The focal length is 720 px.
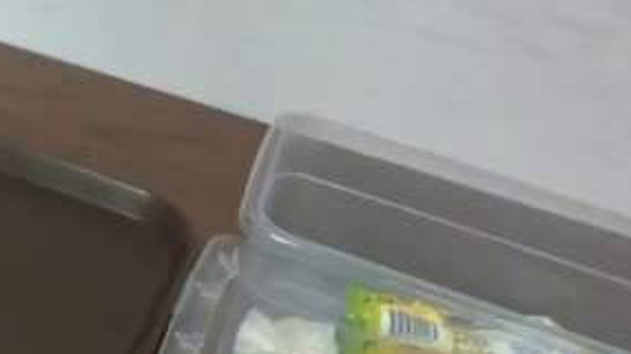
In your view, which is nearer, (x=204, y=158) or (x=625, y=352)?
(x=625, y=352)

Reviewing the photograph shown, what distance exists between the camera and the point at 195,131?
1.860 ft

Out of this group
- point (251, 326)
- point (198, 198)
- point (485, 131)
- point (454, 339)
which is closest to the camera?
point (251, 326)

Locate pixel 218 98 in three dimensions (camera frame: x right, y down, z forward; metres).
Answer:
(-0.084, -0.067, 0.612)

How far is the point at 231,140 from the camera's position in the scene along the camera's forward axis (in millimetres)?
572

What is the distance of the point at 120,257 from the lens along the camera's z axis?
0.39 m

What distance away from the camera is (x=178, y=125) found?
22.22 inches

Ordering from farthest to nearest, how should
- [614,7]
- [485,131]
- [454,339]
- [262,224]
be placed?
[485,131]
[614,7]
[454,339]
[262,224]

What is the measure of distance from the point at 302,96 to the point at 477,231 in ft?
0.79

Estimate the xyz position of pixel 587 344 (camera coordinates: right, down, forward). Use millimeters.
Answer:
(134, 85, 400)

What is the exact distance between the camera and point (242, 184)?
51.7 cm

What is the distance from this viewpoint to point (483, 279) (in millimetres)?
416

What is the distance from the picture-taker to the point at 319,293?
0.37 m

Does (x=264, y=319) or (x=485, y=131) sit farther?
(x=485, y=131)

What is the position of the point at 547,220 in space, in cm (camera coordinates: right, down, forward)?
(11.8, 2.3, 41.1)

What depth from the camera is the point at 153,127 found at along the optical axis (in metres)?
0.55

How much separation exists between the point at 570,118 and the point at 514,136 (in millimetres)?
41

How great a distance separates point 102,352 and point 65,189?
13.9 centimetres

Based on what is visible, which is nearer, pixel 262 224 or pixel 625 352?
pixel 262 224

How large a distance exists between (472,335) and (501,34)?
0.925ft

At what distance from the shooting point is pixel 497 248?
41.3 cm

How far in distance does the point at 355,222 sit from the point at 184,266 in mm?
98

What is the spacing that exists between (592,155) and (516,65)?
0.10 meters
